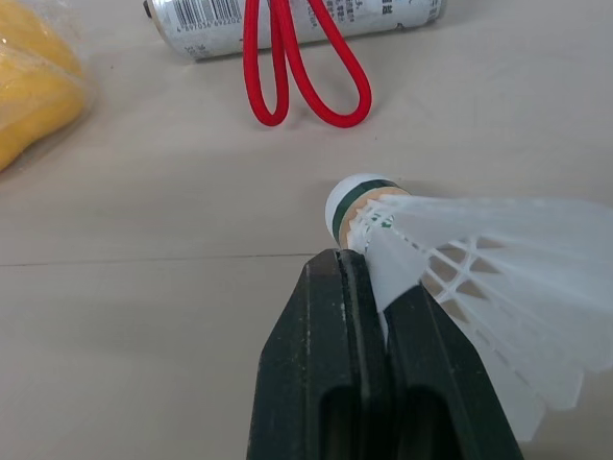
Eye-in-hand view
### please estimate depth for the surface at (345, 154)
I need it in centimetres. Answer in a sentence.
The distance between the lens and the surface at (345, 154) is 16.1 cm.

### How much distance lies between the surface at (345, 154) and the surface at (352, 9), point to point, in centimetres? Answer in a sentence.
The Euclidean distance from the surface at (345, 154) to the surface at (352, 9) measures 7.4 cm.

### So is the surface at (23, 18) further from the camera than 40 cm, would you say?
no

